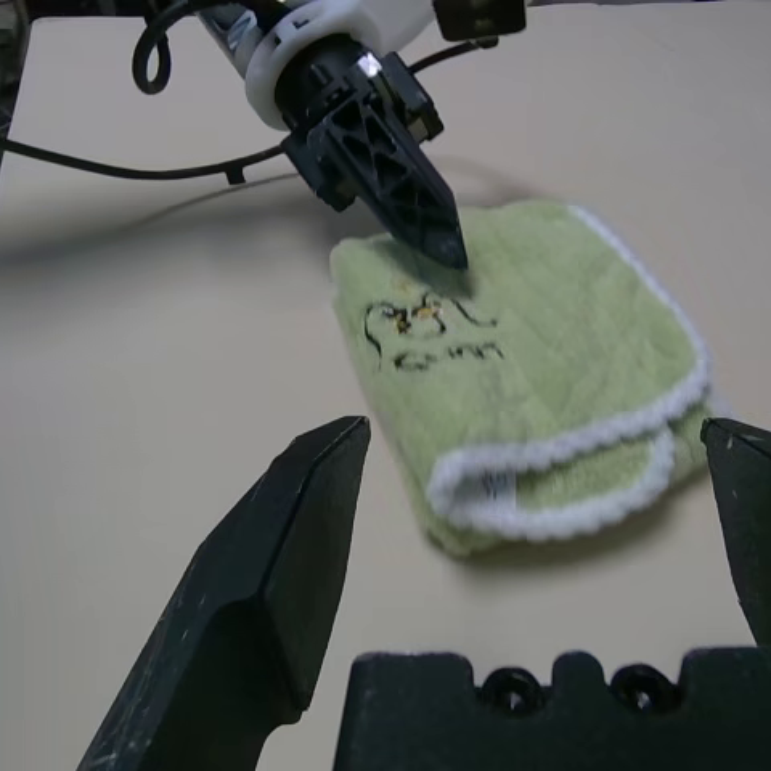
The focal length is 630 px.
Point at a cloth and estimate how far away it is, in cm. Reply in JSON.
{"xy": [534, 381], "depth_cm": 25.7}
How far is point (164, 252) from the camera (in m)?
0.329
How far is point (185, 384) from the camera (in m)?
0.264
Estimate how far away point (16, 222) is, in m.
0.339
